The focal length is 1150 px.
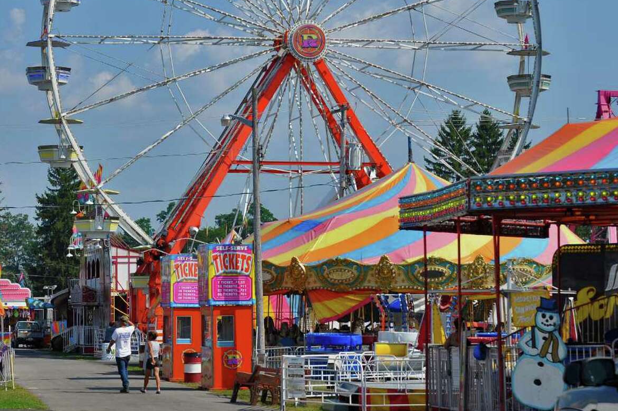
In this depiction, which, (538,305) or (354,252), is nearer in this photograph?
(538,305)

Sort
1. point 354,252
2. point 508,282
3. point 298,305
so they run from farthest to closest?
point 298,305, point 354,252, point 508,282

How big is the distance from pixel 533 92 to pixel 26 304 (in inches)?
1006

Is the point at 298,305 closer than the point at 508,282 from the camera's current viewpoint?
No

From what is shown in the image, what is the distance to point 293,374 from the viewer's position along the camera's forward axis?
1975cm

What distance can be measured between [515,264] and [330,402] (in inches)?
463

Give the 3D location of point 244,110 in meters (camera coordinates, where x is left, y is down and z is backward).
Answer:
(2.07, -3.06, -37.00)

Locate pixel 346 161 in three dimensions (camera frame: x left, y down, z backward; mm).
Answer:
(-1218, -1424, -37373)

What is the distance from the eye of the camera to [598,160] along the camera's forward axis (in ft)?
47.8

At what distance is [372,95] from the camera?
37152 mm

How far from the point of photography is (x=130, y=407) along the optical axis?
1966 centimetres

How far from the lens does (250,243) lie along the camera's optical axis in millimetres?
30939

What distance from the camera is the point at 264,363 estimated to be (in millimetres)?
22317

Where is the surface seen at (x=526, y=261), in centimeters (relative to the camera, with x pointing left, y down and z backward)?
(-551, 142, -2921)

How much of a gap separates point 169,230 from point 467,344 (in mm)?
24542

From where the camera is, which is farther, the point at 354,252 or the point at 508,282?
the point at 354,252

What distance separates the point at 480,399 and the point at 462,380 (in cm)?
45

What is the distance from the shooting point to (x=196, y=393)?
23067mm

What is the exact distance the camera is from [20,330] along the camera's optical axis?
57.5 metres

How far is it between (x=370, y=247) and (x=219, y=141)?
9.10 meters

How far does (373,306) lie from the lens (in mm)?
40474

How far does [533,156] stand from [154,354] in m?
10.1

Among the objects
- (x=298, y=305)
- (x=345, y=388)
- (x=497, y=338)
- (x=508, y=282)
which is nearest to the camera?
(x=497, y=338)
